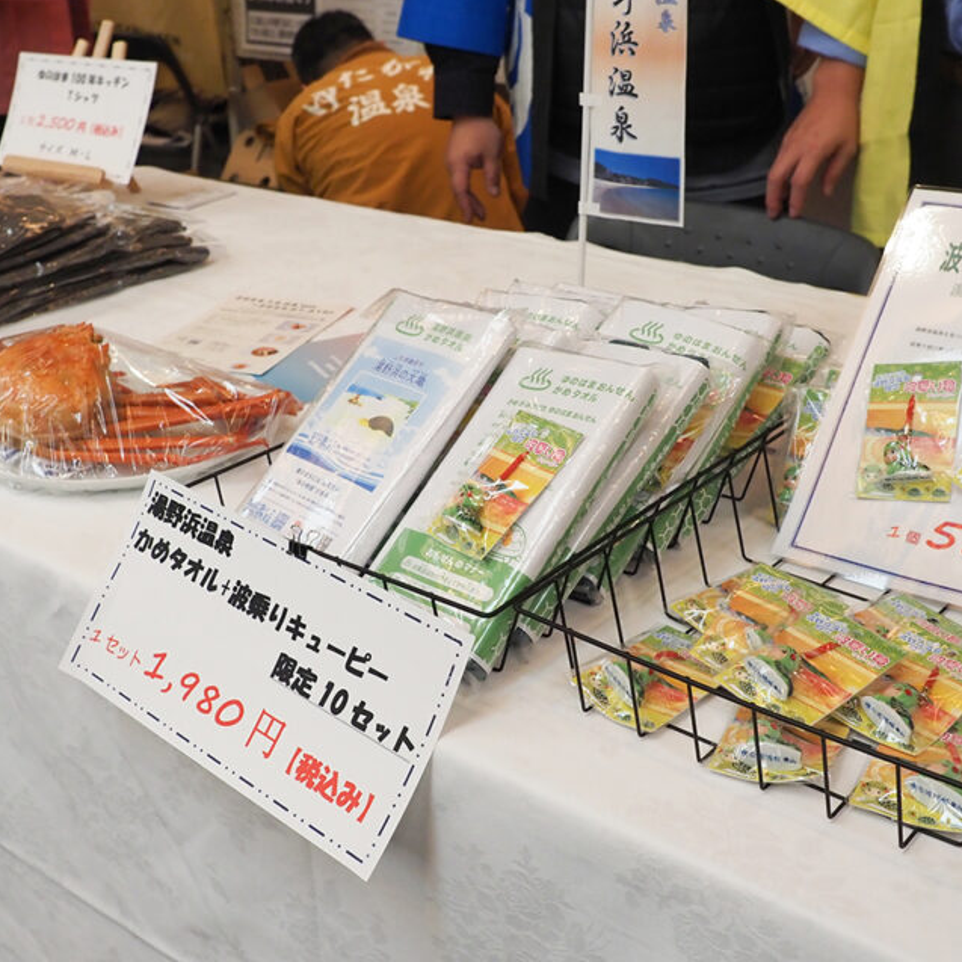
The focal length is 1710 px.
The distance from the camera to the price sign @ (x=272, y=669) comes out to 100.5cm.
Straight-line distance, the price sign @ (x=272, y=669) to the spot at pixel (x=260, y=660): 1.1cm.
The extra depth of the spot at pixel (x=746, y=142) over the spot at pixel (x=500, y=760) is 122.2cm.
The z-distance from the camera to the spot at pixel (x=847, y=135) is 191.7cm.
